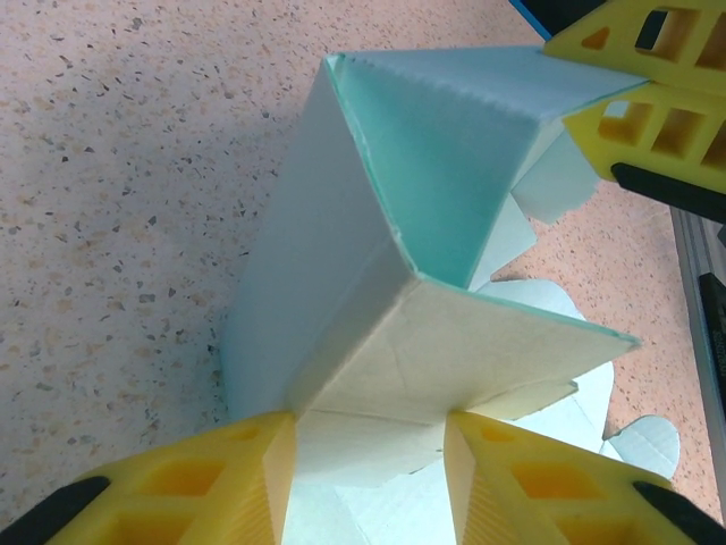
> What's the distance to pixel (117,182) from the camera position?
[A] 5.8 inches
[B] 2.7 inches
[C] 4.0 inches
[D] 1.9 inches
A
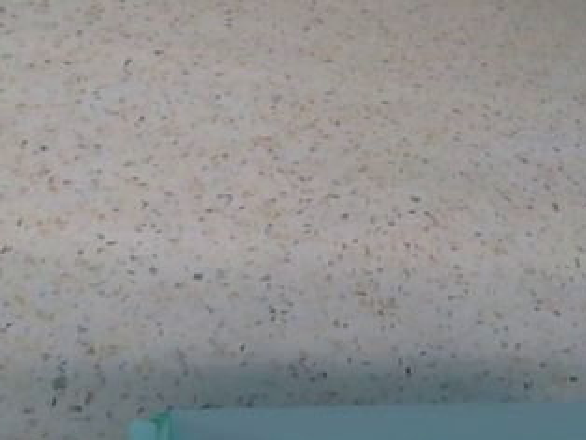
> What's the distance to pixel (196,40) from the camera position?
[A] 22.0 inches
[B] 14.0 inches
B
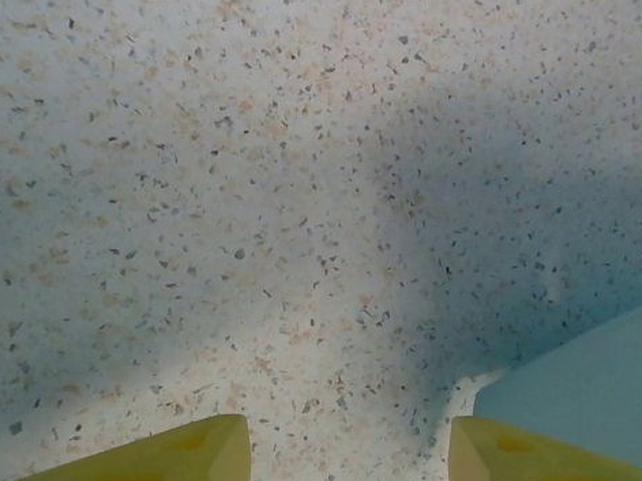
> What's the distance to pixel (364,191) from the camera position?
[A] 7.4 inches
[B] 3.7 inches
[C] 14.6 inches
A
